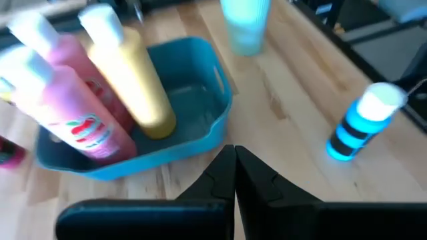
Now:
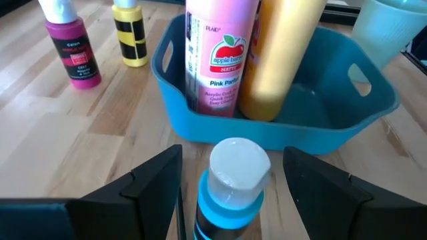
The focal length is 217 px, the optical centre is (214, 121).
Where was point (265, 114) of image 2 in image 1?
[162, 131]
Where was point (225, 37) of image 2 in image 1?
[67, 123]
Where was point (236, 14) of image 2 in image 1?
[62, 109]
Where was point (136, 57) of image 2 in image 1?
hidden
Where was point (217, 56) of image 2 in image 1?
[75, 134]
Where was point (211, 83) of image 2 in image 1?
[87, 147]
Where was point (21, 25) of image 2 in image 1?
out of view
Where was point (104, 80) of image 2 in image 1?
[29, 152]
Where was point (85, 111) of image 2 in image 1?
[20, 187]
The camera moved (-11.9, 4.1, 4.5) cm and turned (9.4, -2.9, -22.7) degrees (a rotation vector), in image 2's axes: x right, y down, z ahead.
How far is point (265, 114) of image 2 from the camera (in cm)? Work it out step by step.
Same point in image 1: (162, 131)
Lens distortion: small
Without the rotation = (162, 131) rotated by (-9.4, 2.9, 22.7) degrees = (166, 147)
Parallax in x = 166 - 265 = -99 px
Pixels from centre = 166 - 214 = -48 px
Depth = (focal length × move right - pixels from centre × move ahead) / parallax = (217 × (-11.9) - (-48) × 4.5) / (-99) = (-2582.3 - (-216)) / (-99) = -2366.3 / (-99) = 23.9 cm
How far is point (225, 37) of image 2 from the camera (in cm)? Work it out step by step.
Same point in image 1: (67, 123)
Lens distortion: small
Without the rotation = (67, 123) rotated by (-9.4, 2.9, 22.7) degrees = (86, 104)
Parallax in x = 86 - 225 = -139 px
Pixels from centre = 86 - 214 = -128 px
Depth = (focal length × move right - pixels from centre × move ahead) / parallax = (217 × (-11.9) - (-128) × 4.5) / (-139) = (-2582.3 - (-576)) / (-139) = -2006.3 / (-139) = 14.4 cm
